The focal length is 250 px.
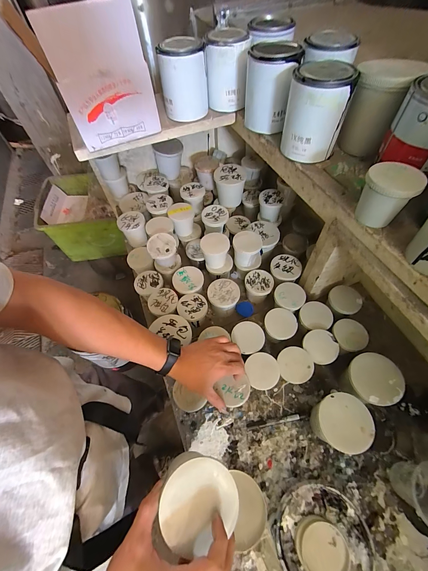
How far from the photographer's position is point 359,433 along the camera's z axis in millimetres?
422

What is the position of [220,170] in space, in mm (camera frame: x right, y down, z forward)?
(20, -335, 723)

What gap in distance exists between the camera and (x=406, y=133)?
0.381m

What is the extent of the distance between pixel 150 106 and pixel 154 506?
68.1cm

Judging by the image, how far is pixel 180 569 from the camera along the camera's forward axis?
0.254 m

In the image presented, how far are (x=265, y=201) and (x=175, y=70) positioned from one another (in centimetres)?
35.6

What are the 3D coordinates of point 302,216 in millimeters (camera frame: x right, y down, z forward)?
(272, -212, 765)

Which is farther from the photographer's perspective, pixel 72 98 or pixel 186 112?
pixel 186 112

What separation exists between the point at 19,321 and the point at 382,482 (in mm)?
665

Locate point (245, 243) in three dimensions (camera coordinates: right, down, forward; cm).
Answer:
(7.9, -10.5, 61.4)

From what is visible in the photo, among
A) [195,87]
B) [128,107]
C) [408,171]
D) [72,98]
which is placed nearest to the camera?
[408,171]

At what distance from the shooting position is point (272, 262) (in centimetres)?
64.6

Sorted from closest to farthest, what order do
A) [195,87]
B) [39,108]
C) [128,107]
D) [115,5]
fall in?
[115,5], [128,107], [195,87], [39,108]

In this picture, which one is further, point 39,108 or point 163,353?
point 39,108

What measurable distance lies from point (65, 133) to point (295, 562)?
1.506 metres

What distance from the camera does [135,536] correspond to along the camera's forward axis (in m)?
0.270

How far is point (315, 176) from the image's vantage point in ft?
1.548

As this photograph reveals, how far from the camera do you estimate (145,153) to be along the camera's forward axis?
781mm

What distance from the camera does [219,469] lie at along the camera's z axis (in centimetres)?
31.1

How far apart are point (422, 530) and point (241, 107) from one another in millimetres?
938

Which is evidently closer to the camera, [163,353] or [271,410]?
[163,353]

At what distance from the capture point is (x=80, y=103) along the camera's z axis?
460 millimetres

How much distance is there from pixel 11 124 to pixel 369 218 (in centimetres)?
268.1
